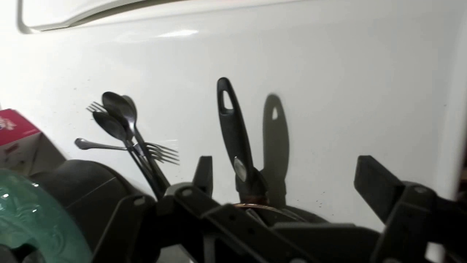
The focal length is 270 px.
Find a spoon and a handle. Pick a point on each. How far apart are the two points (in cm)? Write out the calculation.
Spoon: at (106, 121), depth ~ 39.7 cm
Handle: at (250, 183), depth ~ 31.9 cm
Offset in the image plane ~ 22.3 cm
Depth offset = 39.7 - 31.9 = 7.8 cm
Straight-line distance = sqrt(offset in the image plane**2 + depth offset**2) = sqrt(22.3**2 + 7.8**2) = 23.6 cm
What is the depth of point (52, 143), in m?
0.473
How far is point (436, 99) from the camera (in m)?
0.267
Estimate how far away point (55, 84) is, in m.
0.430
